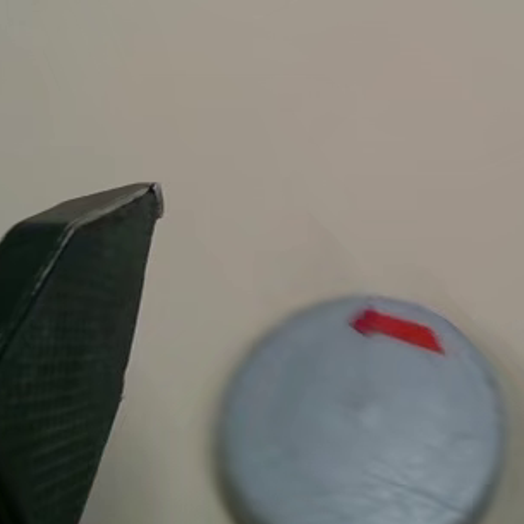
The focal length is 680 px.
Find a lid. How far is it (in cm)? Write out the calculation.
Position in the image: (363, 437)
Edges: (213, 440), (505, 440)
Size in the image = 505 - 213 = 292 px
True size ≈ 5.2 cm
Distance from the camera = focal length * true size / size in the image = 680 * 5.2 / 292 = 12.1 cm
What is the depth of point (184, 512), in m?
0.113
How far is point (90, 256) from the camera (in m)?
0.075
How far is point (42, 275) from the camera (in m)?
0.065
